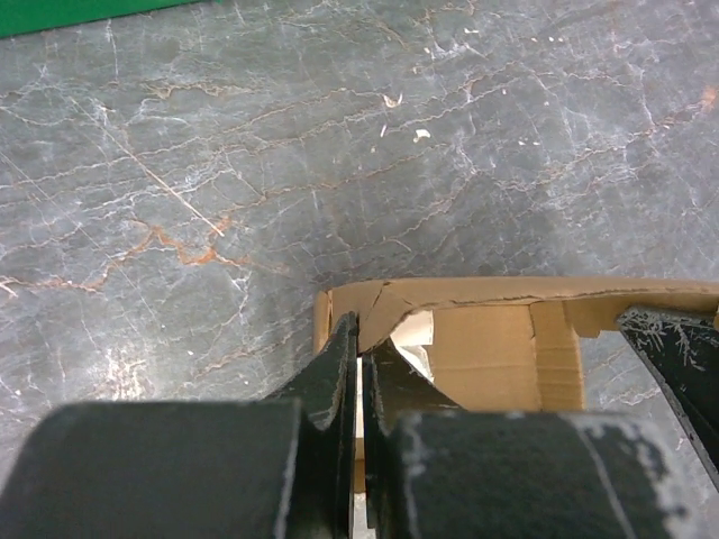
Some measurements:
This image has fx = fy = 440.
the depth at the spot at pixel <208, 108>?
217 millimetres
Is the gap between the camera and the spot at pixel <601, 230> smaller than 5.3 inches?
no
